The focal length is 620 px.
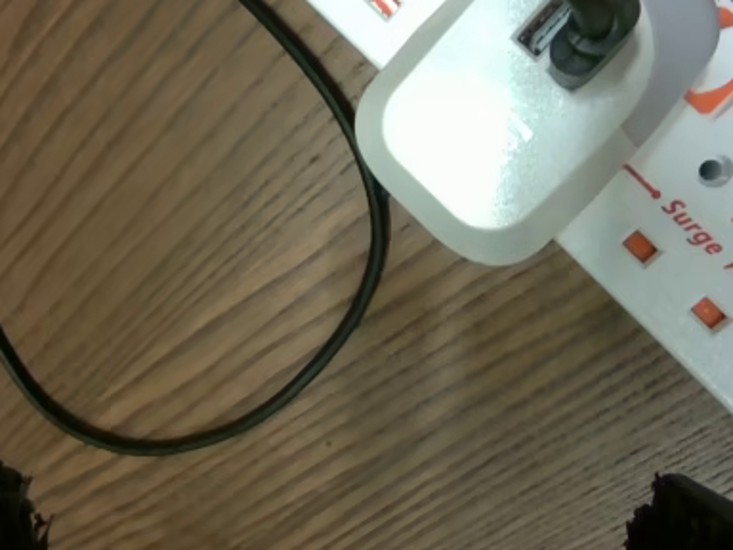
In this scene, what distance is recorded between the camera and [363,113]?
0.128m

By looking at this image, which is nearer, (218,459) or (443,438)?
(443,438)

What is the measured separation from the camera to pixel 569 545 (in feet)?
0.631

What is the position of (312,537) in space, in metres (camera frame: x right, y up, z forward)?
(-0.019, -0.091, 0.213)

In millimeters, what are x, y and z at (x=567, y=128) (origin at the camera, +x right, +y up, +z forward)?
(37, 27, 116)

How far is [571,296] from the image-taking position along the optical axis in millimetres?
179

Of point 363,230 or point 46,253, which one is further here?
point 46,253

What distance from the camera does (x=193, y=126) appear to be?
19.7cm

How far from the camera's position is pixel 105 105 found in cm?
20.3

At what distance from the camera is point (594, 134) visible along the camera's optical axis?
11.5cm

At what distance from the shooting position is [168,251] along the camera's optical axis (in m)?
0.207

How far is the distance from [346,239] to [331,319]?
0.026 metres

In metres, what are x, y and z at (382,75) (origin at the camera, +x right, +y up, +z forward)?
(0.003, 0.041, 0.127)

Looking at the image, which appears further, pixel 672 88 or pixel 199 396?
pixel 199 396

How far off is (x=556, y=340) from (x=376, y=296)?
0.055 meters

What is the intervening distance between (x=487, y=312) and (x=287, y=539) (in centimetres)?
10.8

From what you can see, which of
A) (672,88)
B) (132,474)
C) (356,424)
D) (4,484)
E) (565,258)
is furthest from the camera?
(132,474)

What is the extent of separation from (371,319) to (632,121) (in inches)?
4.00

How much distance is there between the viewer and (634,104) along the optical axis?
11.3cm

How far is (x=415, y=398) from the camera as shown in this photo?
196mm

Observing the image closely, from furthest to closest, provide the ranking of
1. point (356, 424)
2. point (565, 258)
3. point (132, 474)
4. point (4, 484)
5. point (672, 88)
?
point (132, 474), point (356, 424), point (565, 258), point (672, 88), point (4, 484)

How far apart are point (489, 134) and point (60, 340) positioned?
17.9cm

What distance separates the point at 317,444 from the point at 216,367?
0.043 metres
